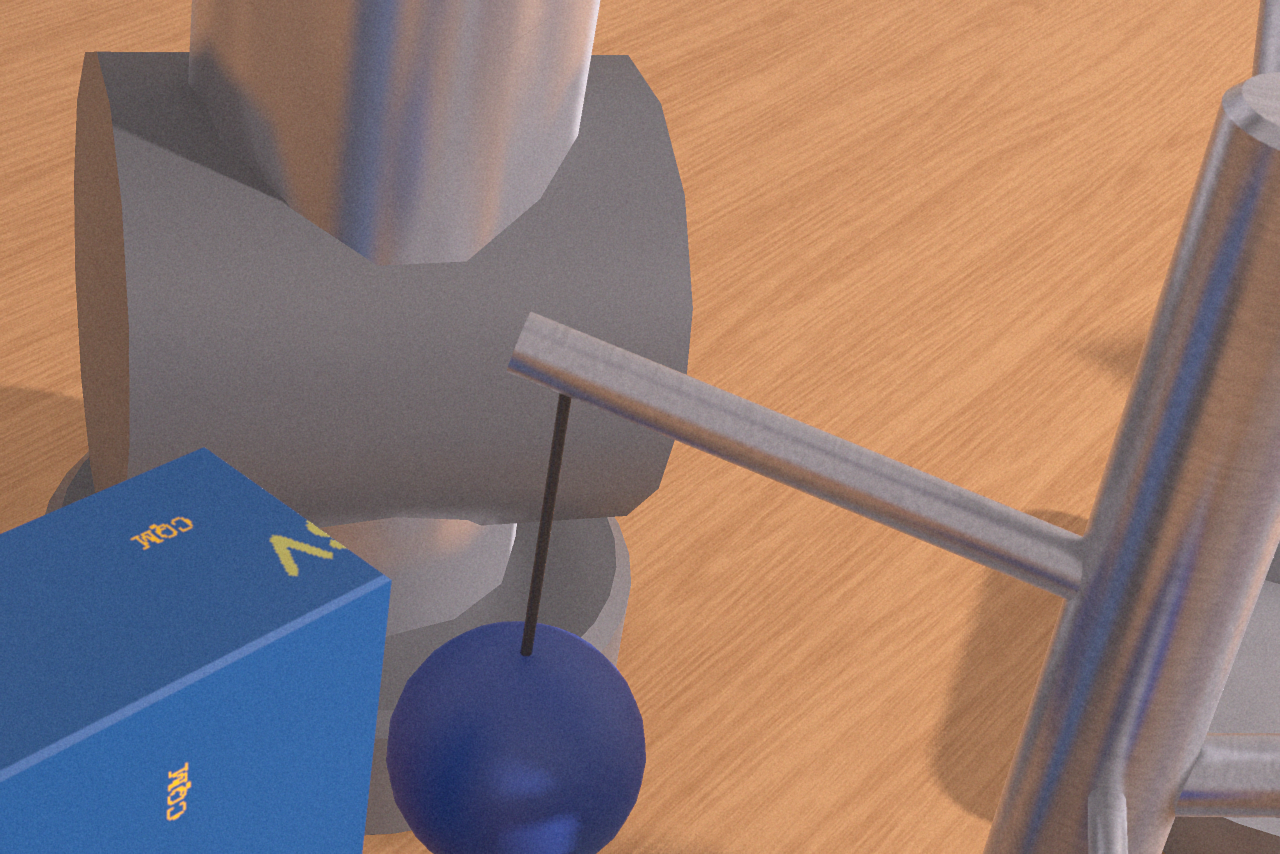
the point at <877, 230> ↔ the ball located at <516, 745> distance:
42.7 cm
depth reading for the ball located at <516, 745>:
34.5 cm
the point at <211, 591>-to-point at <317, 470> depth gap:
14.9 cm
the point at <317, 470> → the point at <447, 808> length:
10.4 cm
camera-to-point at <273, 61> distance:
40.2 cm
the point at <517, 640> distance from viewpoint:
35.7 cm
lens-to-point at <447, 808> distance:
34.8 cm
